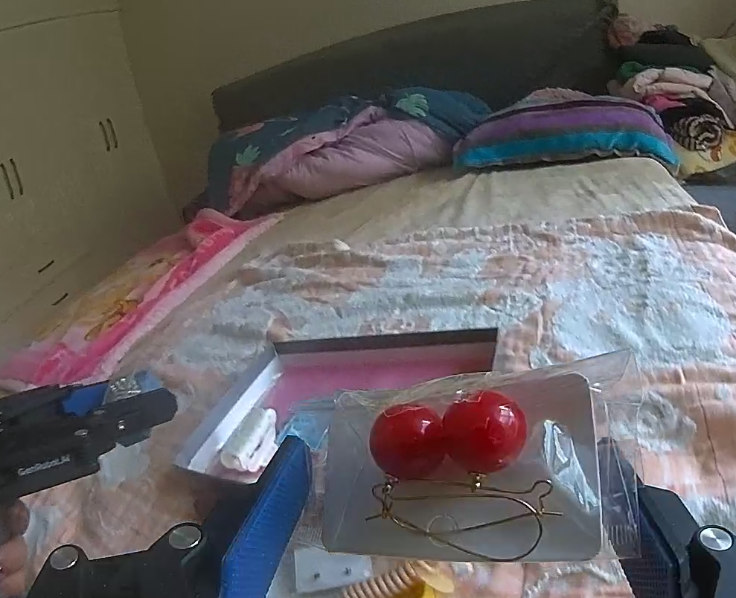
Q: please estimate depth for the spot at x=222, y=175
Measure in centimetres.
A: 157.3 centimetres or so.
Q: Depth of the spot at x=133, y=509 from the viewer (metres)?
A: The camera is 0.426 metres from the spot at x=133, y=509.
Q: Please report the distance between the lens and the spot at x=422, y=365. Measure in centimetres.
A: 50.4 centimetres or so.
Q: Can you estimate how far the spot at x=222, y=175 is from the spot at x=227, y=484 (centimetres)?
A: 140.4 centimetres
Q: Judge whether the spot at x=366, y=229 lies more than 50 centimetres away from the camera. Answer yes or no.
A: yes
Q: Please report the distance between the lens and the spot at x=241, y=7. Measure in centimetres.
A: Depth: 224.3 centimetres.
